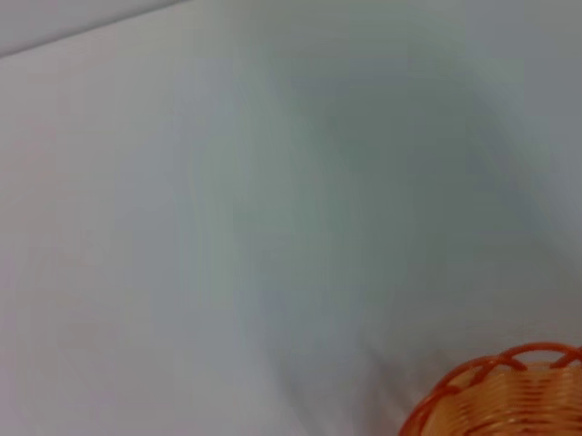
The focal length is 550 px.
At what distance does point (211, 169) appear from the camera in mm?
292

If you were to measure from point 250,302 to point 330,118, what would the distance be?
0.11 m

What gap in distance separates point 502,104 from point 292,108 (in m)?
0.12

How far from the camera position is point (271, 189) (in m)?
0.29

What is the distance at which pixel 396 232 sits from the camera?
0.28 meters

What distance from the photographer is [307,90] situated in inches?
12.28

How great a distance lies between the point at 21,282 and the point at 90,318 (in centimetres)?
3.9

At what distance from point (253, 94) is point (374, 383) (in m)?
0.17

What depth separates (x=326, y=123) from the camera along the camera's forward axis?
304mm

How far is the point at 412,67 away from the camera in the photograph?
0.32 meters

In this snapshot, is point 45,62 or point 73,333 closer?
point 73,333

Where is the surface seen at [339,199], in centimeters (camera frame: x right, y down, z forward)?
(2.8, -1.1, 28.7)

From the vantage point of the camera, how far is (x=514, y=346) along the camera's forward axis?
0.27 metres

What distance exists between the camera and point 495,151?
0.30 m

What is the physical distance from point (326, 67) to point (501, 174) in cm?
11.3

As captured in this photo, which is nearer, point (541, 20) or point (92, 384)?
point (92, 384)

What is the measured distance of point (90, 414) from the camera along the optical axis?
24.8cm

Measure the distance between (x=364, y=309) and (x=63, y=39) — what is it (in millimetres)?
227

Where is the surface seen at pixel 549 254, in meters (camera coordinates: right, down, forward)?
(0.134, 0.017, 0.283)

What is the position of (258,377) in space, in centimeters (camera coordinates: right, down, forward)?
(-1.2, 7.3, 25.6)

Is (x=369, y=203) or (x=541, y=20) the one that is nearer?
(x=369, y=203)
